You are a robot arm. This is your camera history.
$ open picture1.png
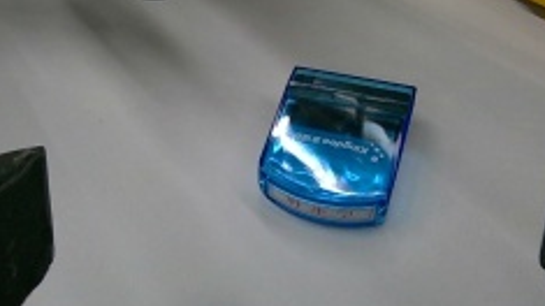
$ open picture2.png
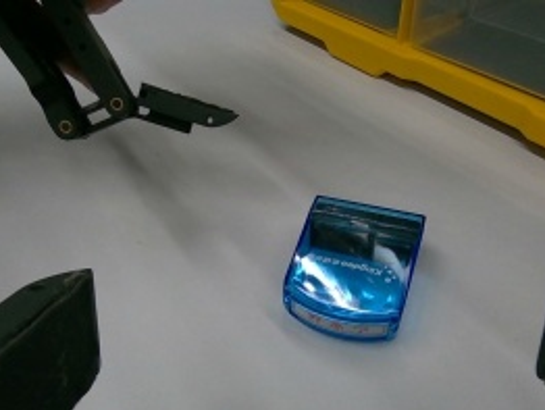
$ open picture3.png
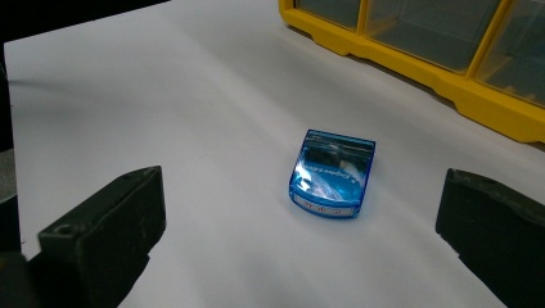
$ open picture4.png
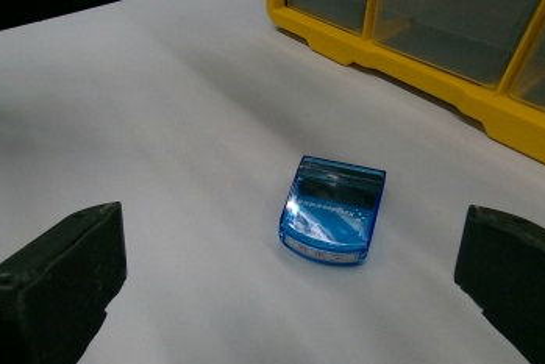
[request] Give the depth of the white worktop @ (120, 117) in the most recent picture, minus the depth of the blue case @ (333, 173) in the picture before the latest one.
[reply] 4.4 inches
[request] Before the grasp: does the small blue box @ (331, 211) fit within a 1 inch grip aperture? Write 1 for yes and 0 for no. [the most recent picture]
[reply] 0
